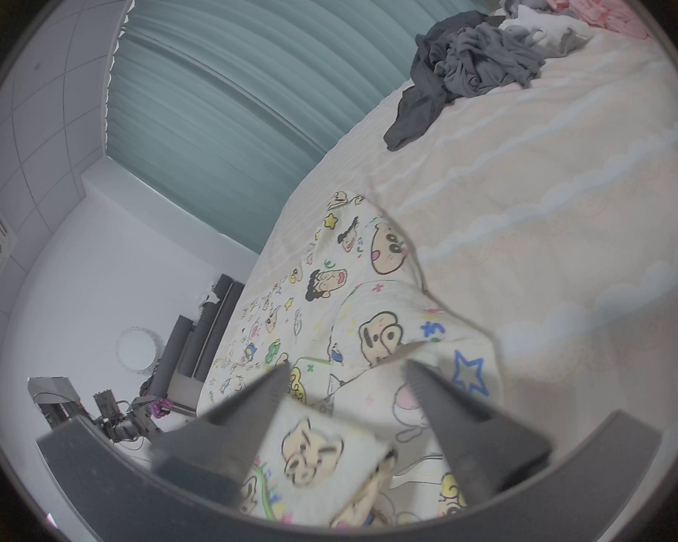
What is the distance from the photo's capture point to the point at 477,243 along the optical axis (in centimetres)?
11.6

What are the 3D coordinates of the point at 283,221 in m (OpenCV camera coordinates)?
(-0.271, -0.242, 0.914)

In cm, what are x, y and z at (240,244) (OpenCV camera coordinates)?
(-126.6, -32.9, 232.8)

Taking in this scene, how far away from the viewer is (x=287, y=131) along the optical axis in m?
1.235

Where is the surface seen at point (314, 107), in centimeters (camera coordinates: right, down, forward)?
(-17.7, -112.7, 108.0)

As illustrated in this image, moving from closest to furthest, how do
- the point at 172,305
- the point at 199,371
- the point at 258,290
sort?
1. the point at 258,290
2. the point at 199,371
3. the point at 172,305

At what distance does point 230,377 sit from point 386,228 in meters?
0.428

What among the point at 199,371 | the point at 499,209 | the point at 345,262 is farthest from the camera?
the point at 199,371

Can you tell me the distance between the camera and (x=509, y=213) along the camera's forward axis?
10.2 centimetres

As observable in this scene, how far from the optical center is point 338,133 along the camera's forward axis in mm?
1220

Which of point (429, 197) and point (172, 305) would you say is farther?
point (172, 305)

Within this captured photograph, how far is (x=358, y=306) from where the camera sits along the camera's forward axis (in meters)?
0.144

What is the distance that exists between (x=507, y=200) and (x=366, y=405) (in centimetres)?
17.6

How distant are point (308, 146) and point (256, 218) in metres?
1.020

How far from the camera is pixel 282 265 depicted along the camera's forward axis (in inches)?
19.50

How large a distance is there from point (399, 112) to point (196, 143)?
186.6cm

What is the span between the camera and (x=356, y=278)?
0.199m

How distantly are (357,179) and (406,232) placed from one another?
10.31 inches

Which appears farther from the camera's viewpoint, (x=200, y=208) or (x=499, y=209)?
(x=200, y=208)

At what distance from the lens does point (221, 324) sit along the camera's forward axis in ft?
6.132

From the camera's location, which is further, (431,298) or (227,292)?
(227,292)

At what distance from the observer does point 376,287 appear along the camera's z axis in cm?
14.3

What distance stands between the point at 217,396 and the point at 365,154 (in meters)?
0.692
